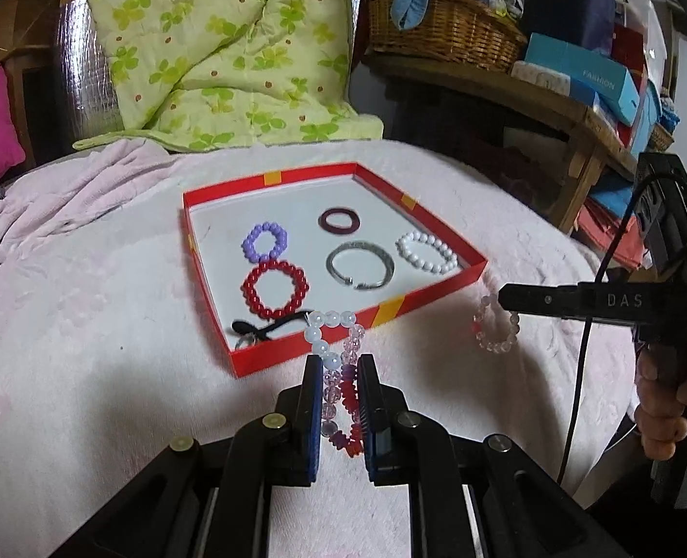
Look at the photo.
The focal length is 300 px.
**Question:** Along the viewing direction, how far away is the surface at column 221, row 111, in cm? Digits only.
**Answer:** 65.2

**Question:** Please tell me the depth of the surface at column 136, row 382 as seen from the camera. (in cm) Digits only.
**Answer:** 17.9

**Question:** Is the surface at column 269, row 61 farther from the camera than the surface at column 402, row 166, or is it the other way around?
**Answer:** surface at column 269, row 61

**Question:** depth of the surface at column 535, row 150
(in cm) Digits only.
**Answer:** 69.1

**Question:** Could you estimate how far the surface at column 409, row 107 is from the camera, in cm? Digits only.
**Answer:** 104.3

